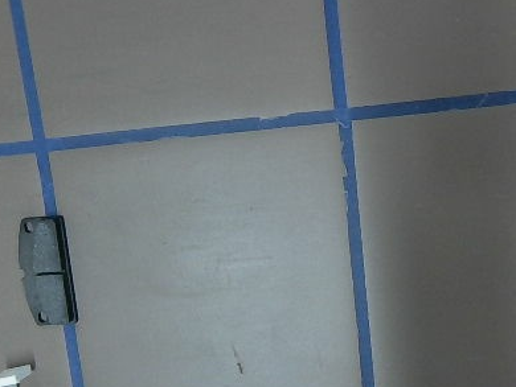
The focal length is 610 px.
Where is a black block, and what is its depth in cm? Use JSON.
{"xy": [48, 271], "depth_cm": 49.0}
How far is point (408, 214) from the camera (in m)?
0.469
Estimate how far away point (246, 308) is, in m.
0.491
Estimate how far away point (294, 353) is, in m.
0.493
